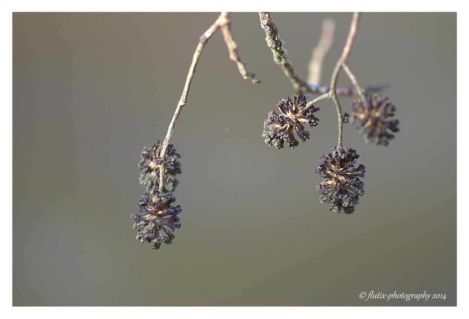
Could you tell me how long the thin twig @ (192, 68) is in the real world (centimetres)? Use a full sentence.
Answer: The object referred to as the thin twig @ (192, 68) is roughly 4.4 centimeters long.
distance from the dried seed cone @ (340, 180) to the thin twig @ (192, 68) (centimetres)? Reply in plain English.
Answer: Straight-line distance, the dried seed cone @ (340, 180) to the thin twig @ (192, 68): 4.7 centimeters.
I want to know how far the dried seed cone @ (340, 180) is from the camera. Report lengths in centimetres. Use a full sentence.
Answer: The depth of the dried seed cone @ (340, 180) is 15.1 centimeters.
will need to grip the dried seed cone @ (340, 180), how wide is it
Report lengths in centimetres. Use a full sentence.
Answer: The dried seed cone @ (340, 180) is roughly 1.2 centimeters across.
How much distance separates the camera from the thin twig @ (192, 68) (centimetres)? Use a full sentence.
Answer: The thin twig @ (192, 68) lies at roughly 13.6 centimeters from the camera.
